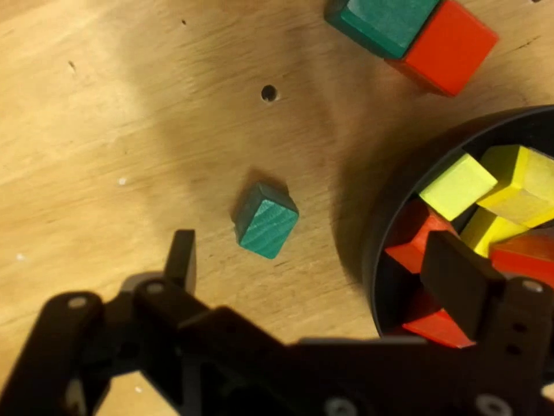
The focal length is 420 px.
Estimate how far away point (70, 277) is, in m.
0.278
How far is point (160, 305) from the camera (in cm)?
10.6
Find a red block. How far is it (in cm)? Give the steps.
Pixel: (419, 220)
Endpoints: (398, 261), (436, 213)
Size in the image = sqrt((436 - 398)^2 + (261 - 213)^2) = 61 px
True size: about 3.6 cm
Depth = focal length * true size / size in the image = 420 * 3.6 / 61 = 24.8 cm
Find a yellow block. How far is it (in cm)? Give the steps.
Pixel: (529, 198)
Endpoints: (511, 221), (537, 152)
Size in the image = sqrt((537 - 511)^2 + (221 - 152)^2) = 74 px
True size: about 4.1 cm
Depth = focal length * true size / size in the image = 420 * 4.1 / 74 = 23.3 cm
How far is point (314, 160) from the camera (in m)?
0.262
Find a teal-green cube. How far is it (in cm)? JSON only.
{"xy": [268, 214], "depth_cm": 23.6}
